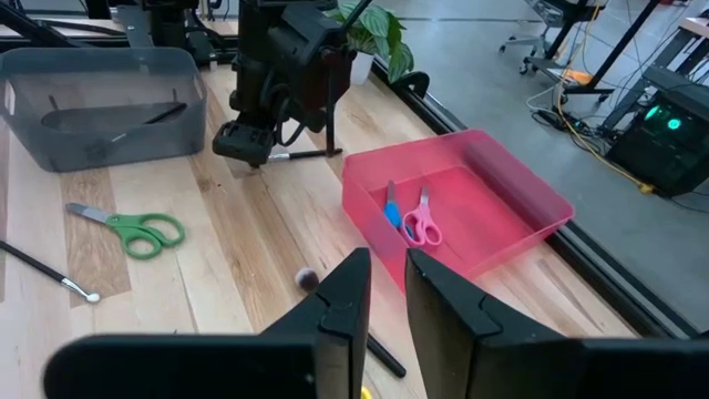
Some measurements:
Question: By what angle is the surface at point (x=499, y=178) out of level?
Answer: 82°

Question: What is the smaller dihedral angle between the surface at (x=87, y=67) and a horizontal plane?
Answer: 90°

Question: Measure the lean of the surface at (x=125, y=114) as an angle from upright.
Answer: 90°

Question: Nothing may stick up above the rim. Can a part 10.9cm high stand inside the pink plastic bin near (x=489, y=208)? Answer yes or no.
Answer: no

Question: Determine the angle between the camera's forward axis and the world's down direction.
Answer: 46°

